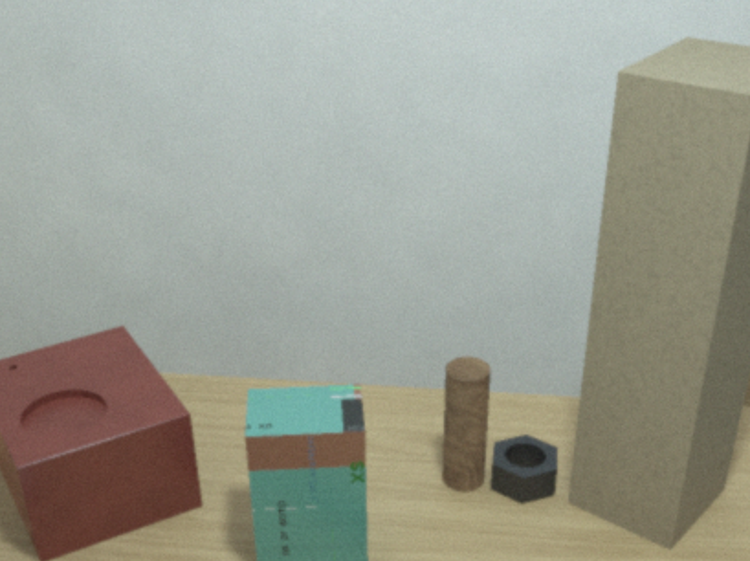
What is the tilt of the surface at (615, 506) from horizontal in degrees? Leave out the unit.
90
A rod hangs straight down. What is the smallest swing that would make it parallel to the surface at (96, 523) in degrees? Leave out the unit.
0
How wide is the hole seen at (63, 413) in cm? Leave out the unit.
5
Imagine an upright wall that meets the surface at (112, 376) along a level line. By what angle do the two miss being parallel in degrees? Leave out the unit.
90
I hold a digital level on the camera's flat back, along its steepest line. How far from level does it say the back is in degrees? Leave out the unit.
63
